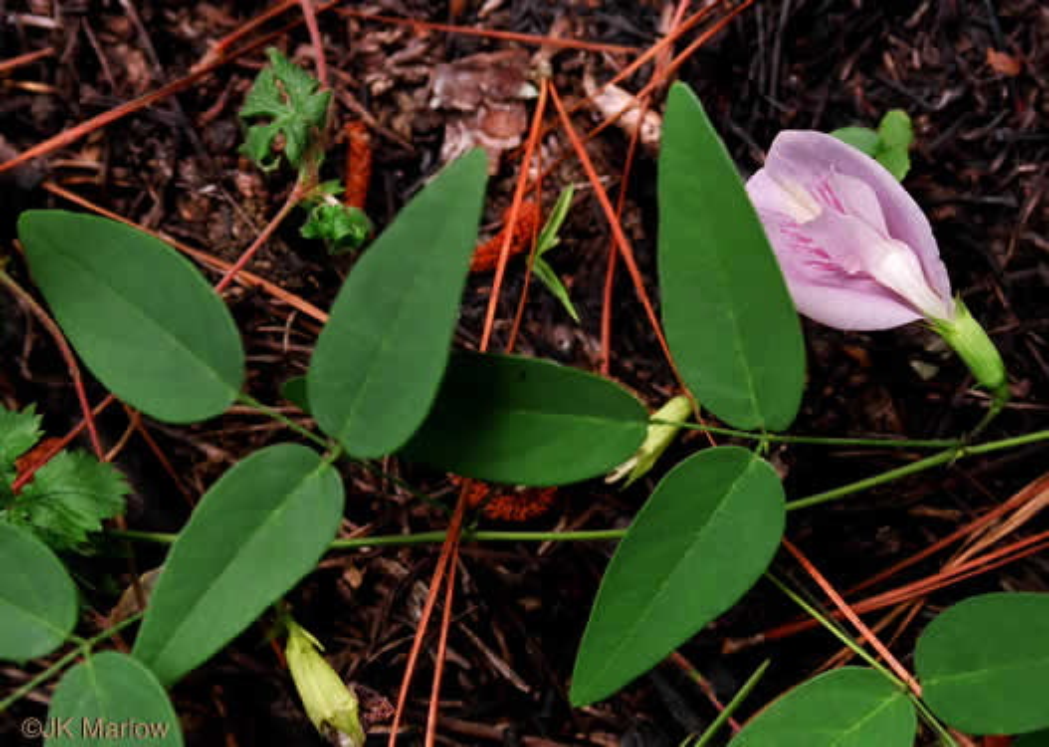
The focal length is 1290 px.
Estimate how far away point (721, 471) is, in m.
0.180
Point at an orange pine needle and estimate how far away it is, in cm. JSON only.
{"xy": [198, 255], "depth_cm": 23.2}
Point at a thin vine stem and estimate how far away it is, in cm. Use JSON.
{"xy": [819, 439], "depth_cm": 19.0}
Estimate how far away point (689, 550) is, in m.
0.178
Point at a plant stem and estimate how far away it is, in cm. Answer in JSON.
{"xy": [413, 538], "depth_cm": 20.7}
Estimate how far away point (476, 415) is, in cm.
18.0
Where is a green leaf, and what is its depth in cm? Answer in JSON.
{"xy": [723, 279], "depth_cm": 17.4}
